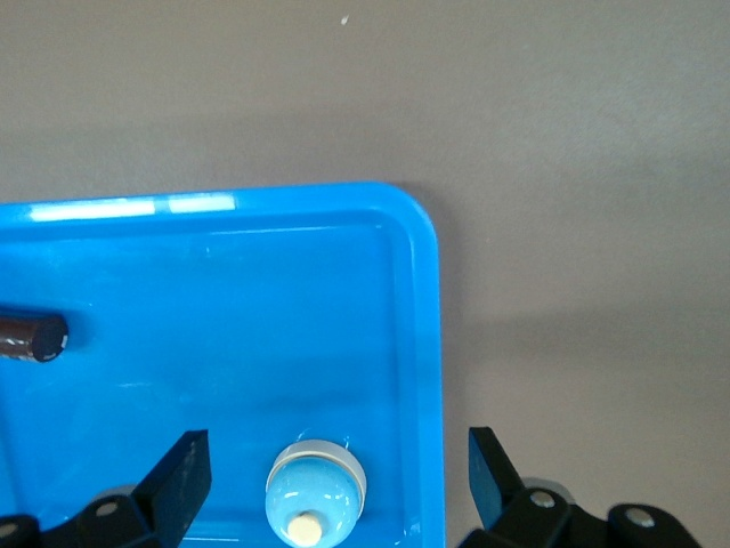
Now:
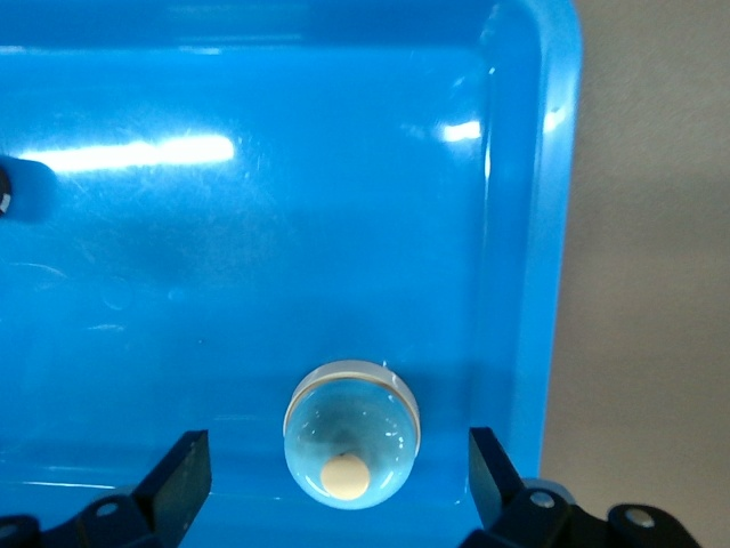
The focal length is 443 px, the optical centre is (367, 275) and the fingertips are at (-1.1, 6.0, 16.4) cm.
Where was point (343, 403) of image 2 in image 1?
[305, 475]
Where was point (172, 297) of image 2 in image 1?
[184, 391]
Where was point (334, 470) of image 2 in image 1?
[298, 523]
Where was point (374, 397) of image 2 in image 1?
[328, 471]
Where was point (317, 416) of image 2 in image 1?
[288, 483]
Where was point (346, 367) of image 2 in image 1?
[310, 446]
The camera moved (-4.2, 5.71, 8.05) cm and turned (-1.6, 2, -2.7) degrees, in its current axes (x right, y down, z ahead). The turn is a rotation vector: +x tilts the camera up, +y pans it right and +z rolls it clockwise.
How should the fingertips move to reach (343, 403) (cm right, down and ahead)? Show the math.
Same point in image 1: (305, 475)
Lens distortion: small
With the camera's turn undone = (305, 475) rotated by (1.6, -2, 2.7) degrees = (281, 458)
Disparity in x = 281 − 343 = -62 px
Pixels from centre = 281 − 367 = -86 px
Depth = (focal length × move right − pixels from centre × move ahead) ÷ disparity = (443 × (-4.2) − (-86) × 8.05) ÷ (-62) = (-1860.6 − (-692.3)) ÷ (-62) = -1168.3 ÷ (-62) = 18.8 cm
Right of the camera = (x − centre x) × depth ÷ focal length = (343 − 367) × 18.8 ÷ 443 = -1.0 cm
Down from the camera = (y − centre y) × depth ÷ focal length = (403 − 275) × 18.8 ÷ 443 = 5.4 cm
Offset = (right, down, depth) − fingertips = (-1.0, 5.4, 18.8) − (-1.1, 6.0, 16.4) = (0.1, -0.6, 2.4) cm
Between the fingers? no
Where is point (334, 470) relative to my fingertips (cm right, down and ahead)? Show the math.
Same point in image 1: (298, 523)
Lens distortion: small
With the camera's turn undone = (298, 523) rotated by (1.6, -2, 2.7) degrees = (272, 505)
Disparity in x = 272 − 334 = -62 px
Pixels from centre = 272 − 367 = -95 px
Depth = (focal length × move right − pixels from centre × move ahead) ÷ disparity = (443 × (-4.2) − (-95) × 8.05) ÷ (-62) = (-1860.6 − (-764.75)) ÷ (-62) = -1095.85 ÷ (-62) = 17.7 cm
Right of the camera = (x − centre x) × depth ÷ focal length = (334 − 367) × 17.7 ÷ 443 = -1.3 cm
Down from the camera = (y − centre y) × depth ÷ focal length = (470 − 275) × 17.7 ÷ 443 = 7.8 cm
Offset = (right, down, depth) − fingertips = (-1.3, 7.8, 17.7) − (-1.1, 6.0, 16.4) = (-0.2, 1.8, 1.3) cm
Between the fingers? no
